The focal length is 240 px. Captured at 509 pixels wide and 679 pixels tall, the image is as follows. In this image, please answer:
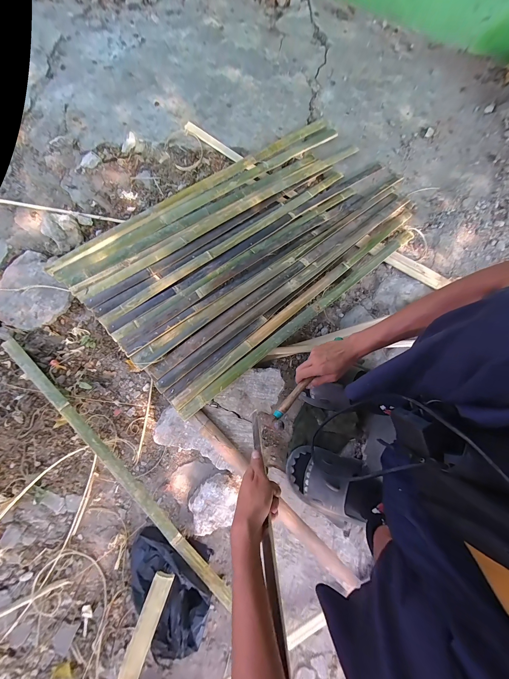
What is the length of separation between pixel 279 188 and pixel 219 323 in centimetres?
50.2

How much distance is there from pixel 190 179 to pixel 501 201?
1.049m

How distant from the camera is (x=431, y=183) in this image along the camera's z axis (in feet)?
2.753

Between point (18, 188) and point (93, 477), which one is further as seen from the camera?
point (18, 188)

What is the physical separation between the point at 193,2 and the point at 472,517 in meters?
2.042

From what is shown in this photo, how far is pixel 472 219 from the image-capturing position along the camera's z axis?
2.542 ft

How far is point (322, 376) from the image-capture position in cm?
53.4

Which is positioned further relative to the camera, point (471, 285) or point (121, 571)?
point (121, 571)

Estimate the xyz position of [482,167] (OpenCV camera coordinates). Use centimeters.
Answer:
(81.1, -61.2, 84.6)

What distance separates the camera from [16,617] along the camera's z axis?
49.6cm

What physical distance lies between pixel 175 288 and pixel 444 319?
0.587m

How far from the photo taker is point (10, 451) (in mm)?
546

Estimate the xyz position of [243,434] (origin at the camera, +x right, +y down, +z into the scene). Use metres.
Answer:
(-0.028, 0.233, 0.582)

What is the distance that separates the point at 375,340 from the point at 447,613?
385 millimetres

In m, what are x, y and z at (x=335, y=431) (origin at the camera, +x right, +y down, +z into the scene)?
(0.212, 0.243, 0.626)

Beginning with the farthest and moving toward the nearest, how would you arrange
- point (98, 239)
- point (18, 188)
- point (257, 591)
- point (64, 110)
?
point (64, 110) > point (18, 188) > point (98, 239) > point (257, 591)

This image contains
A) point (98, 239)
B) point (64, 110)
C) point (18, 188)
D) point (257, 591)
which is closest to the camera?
point (257, 591)

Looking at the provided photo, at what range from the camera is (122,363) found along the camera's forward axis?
64.6cm

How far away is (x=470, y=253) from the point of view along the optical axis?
76.1 cm

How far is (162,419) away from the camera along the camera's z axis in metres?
0.575

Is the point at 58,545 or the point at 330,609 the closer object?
the point at 330,609

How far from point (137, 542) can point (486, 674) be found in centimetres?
60.9

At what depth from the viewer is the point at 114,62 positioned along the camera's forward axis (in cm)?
97.8
